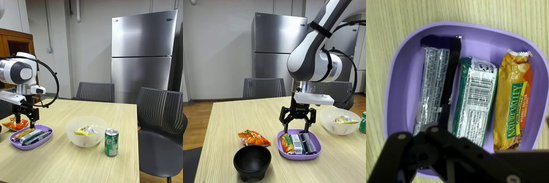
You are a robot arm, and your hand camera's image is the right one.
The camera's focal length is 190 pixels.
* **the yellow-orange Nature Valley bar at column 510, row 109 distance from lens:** 20 centimeters
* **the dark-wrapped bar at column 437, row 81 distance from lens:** 20 centimeters
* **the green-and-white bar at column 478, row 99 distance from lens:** 21 centimeters
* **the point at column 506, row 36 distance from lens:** 20 centimeters
